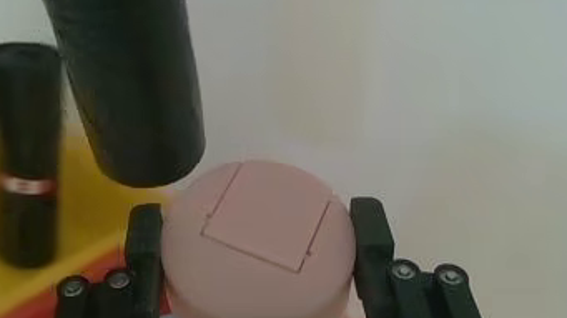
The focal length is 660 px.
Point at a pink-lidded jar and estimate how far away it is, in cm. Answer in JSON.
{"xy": [256, 233], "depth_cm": 16.2}
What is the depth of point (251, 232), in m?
0.162
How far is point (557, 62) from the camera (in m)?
0.275
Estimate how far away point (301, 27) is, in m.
0.353
